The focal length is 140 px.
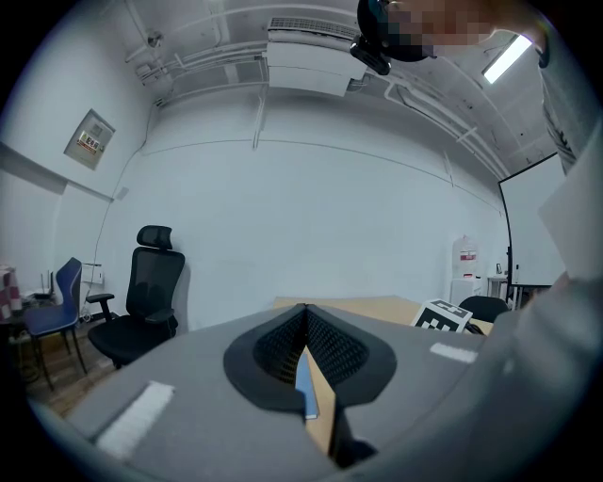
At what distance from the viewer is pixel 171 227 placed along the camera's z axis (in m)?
0.971

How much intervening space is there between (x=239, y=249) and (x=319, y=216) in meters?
0.670

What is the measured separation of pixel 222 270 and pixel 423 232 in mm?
1870

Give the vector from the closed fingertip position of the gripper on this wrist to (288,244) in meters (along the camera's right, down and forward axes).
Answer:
(-0.118, -0.009, 0.947)

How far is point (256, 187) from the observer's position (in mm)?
1089

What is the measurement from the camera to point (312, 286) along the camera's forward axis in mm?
1031

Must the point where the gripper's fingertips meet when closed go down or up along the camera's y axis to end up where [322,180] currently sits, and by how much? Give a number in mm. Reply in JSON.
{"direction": "up", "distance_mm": 548}

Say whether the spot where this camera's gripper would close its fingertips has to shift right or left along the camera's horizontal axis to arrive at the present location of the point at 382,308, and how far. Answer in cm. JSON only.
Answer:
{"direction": "right", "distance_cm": 48.8}

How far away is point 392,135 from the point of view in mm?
1336

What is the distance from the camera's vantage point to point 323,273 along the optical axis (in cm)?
105.3

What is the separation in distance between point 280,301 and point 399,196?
1.408 metres

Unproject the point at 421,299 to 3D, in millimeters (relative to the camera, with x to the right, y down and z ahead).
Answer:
(1167, 610, 1101)

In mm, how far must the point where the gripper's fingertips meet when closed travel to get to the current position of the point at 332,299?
970

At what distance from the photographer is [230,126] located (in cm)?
114.4

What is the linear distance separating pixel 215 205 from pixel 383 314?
55.03 inches

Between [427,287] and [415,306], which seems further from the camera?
[427,287]

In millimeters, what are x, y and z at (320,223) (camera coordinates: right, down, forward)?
(136, -116, 1100)

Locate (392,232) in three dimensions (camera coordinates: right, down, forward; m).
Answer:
(0.797, -0.049, 1.154)

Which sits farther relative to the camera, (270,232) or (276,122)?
(276,122)

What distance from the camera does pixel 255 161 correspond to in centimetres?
111.9

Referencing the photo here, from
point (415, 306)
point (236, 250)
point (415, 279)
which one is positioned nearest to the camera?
point (415, 306)

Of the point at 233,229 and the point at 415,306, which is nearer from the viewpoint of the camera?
the point at 415,306

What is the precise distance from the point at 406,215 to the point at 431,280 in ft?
2.391

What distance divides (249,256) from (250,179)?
635 mm

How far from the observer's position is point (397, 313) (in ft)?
2.184

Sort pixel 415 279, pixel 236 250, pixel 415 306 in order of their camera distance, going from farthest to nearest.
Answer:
pixel 415 279 → pixel 236 250 → pixel 415 306

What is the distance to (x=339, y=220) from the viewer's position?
111.8cm
